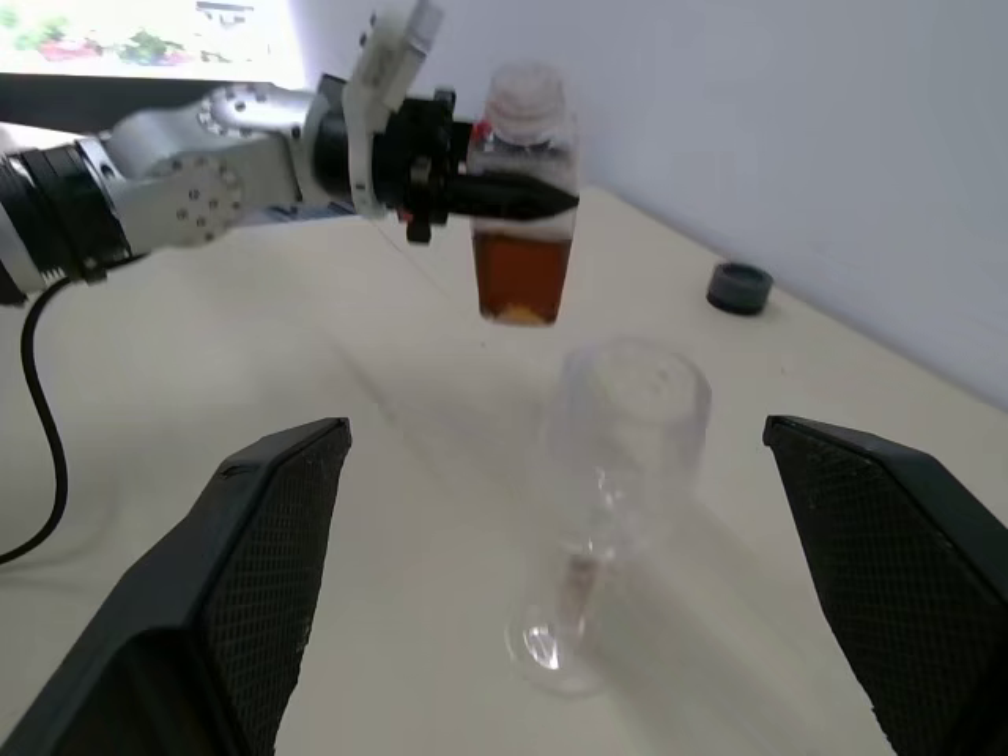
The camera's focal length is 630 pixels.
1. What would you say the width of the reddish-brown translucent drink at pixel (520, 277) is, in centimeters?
Roughly 5 centimeters.
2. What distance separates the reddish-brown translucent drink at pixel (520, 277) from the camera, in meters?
The depth is 0.37 meters.
